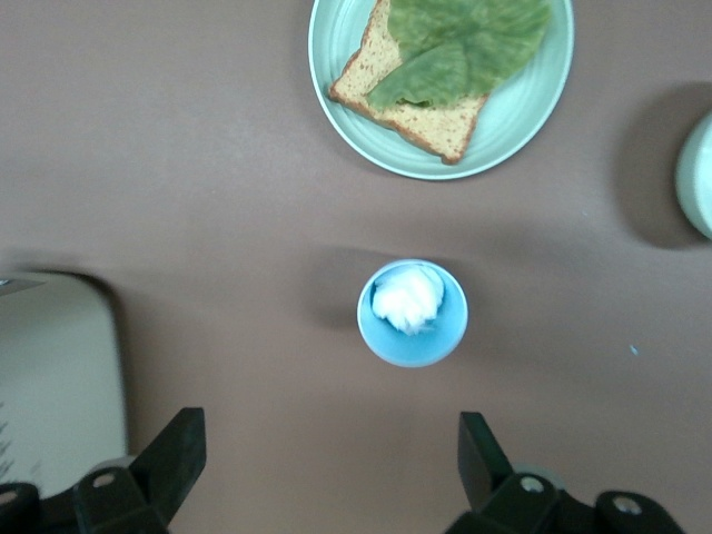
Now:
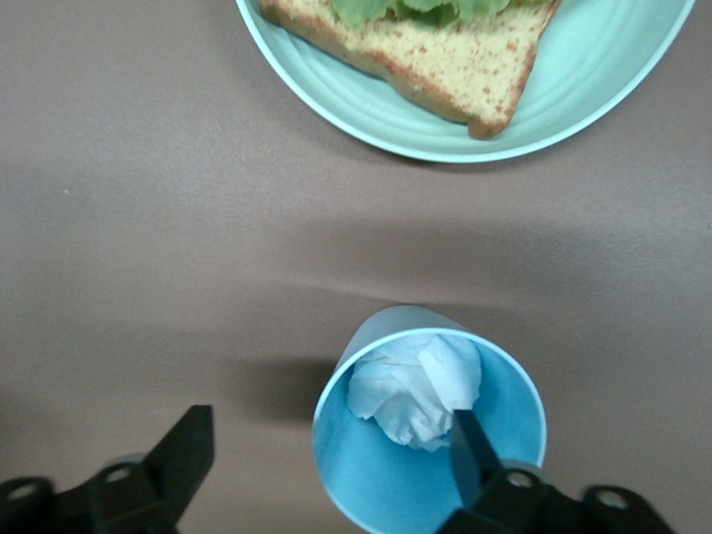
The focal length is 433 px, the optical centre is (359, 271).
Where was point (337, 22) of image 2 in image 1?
[370, 105]
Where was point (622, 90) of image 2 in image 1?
[521, 141]
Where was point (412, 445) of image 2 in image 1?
[406, 331]
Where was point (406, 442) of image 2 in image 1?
[403, 329]
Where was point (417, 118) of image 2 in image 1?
[413, 153]
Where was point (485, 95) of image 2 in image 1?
[448, 143]
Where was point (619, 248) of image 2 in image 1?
[529, 227]
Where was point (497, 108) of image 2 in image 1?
[455, 150]
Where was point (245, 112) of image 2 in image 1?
[315, 148]
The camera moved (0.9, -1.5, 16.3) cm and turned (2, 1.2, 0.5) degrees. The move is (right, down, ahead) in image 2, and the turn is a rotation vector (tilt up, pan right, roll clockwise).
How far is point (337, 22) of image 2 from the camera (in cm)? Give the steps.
Same point in image 1: (370, 105)
Lens distortion: small
Corrected for the turn = (370, 105) rotated by (-2, -1.2, -0.5) degrees = (359, 122)
Parallax in y = 122 - 22 = 100 px
Pixels from centre = 122 - 271 = -149 px
Depth = (focal length * move down - pixels from centre * move ahead) / parallax = (433 * (-1.5) - (-149) * 16.3) / 100 = (-649.5 - (-2428.7)) / 100 = 1779.2 / 100 = 17.8 cm
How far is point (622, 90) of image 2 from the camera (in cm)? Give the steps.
Same point in image 1: (521, 141)
Lens distortion: small
Corrected for the turn = (521, 141) rotated by (-2, -1.2, -0.5) degrees = (508, 157)
Parallax in x = 508 - 622 = -114 px
Pixels from centre = 508 - 359 = 149 px
Depth = (focal length * move right - pixels from centre * move ahead) / parallax = (433 * 0.9 - 149 * 16.3) / (-114) = (389.7 - 2428.7) / (-114) = -2039 / (-114) = 17.9 cm
